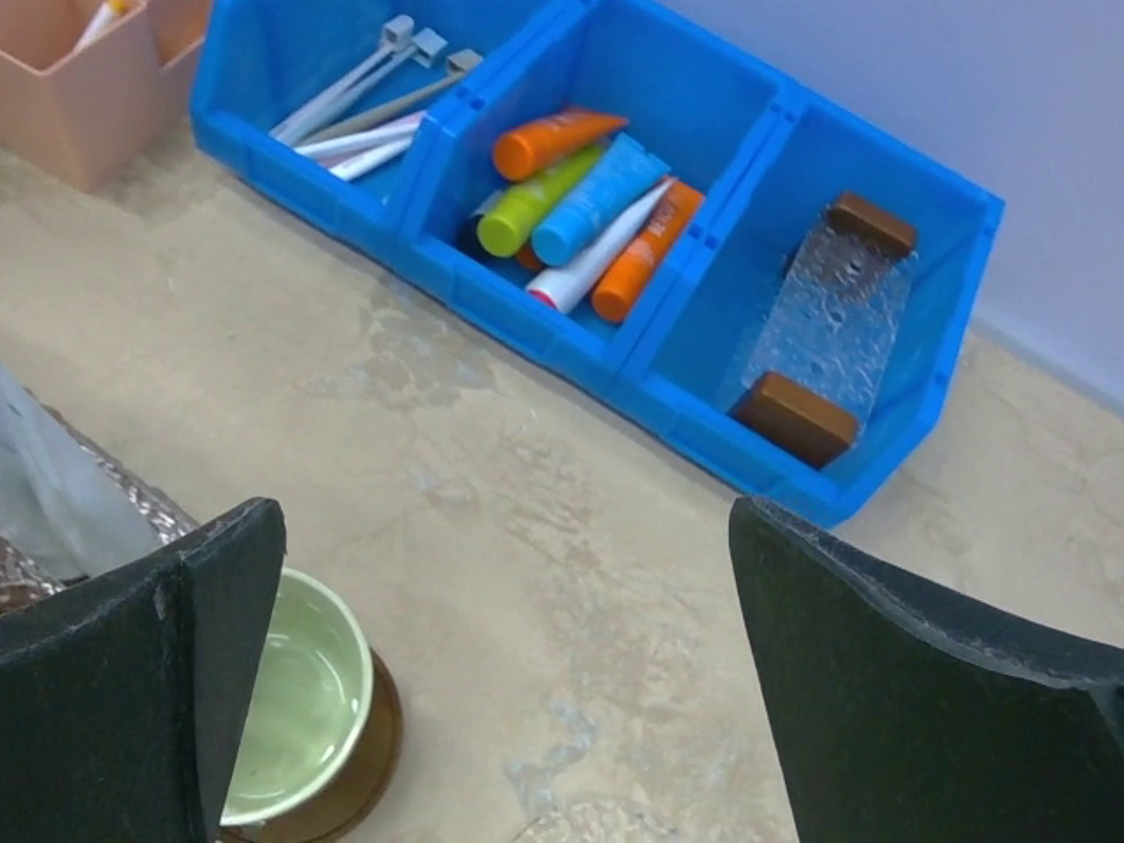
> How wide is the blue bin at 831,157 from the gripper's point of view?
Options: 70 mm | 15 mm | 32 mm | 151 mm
151 mm
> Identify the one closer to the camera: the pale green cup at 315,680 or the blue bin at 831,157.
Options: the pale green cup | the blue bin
the pale green cup
